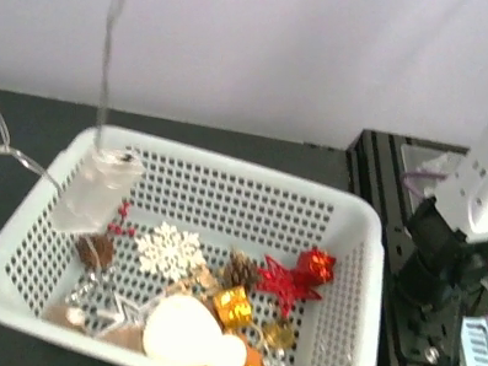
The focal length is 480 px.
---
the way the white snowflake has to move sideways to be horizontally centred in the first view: right.
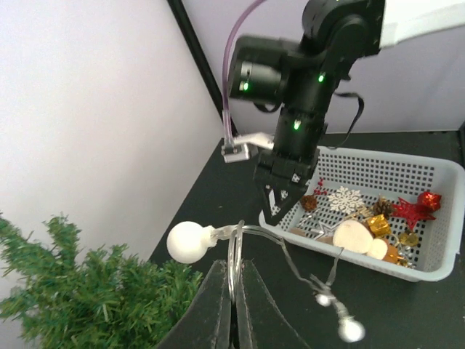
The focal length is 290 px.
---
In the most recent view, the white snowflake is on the right.
